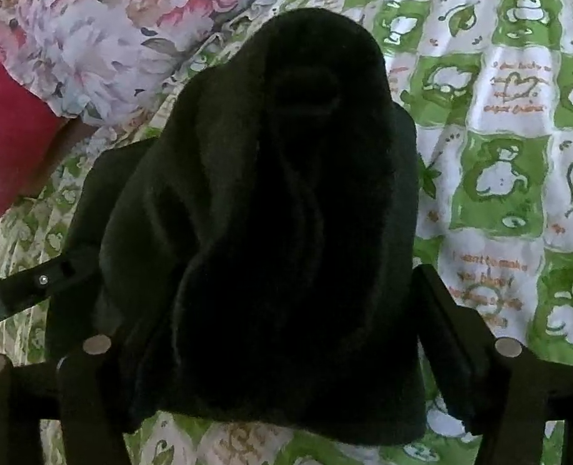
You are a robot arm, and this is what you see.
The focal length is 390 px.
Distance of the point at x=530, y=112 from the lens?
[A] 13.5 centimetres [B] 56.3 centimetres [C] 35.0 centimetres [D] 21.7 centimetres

A

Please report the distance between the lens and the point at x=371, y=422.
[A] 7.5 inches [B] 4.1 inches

B

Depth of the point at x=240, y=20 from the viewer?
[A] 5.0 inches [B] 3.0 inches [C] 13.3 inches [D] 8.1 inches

C

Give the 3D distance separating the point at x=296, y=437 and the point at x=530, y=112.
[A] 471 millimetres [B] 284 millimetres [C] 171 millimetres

C

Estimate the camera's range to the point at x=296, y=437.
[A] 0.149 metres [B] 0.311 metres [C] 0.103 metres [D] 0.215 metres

A

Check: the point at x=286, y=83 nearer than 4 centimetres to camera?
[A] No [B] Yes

A

